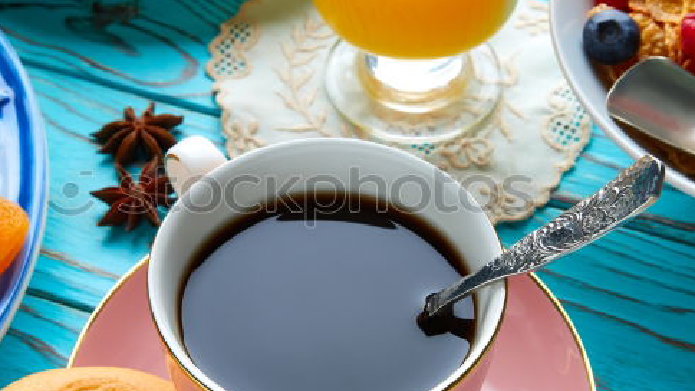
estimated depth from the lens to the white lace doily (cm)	63.2
